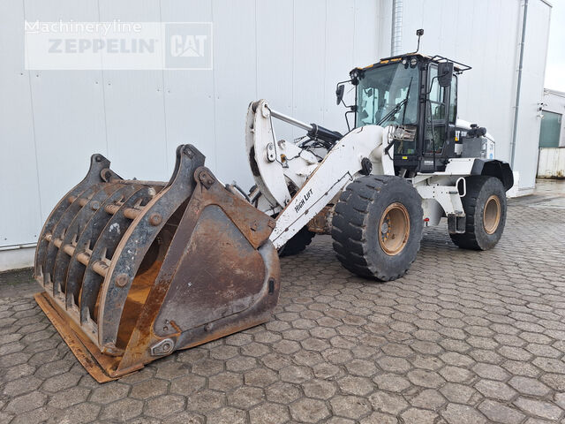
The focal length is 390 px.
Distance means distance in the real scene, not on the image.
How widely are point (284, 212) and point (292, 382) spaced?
65.7 inches

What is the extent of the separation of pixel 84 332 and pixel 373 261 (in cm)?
254

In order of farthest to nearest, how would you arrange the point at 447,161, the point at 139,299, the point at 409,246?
1. the point at 447,161
2. the point at 409,246
3. the point at 139,299

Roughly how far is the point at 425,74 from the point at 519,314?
286cm

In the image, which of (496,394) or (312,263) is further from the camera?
(312,263)

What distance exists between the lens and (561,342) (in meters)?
2.74

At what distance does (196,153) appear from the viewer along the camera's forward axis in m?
2.51

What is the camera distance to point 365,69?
5.20 metres

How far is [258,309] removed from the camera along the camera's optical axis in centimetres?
291

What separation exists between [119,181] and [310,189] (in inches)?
69.1

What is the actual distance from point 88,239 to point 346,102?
5.73 m

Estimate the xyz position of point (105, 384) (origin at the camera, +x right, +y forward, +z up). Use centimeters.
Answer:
(-101, 223, -99)

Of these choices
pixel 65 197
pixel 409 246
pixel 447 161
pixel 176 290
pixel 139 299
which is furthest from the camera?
pixel 447 161

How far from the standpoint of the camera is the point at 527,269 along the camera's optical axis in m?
4.60

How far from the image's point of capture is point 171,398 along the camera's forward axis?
6.92 ft

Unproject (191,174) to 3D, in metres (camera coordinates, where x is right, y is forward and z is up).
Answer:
(-0.58, 2.49, 0.24)

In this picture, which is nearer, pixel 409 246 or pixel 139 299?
pixel 139 299

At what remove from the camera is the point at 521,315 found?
3217 mm

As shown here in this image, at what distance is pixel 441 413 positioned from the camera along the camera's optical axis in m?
1.98

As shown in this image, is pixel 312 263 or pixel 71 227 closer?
pixel 71 227

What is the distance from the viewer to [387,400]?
6.84 ft

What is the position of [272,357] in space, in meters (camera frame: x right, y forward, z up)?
(-0.07, 2.54, -0.95)

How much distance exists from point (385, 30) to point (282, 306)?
21.1 feet
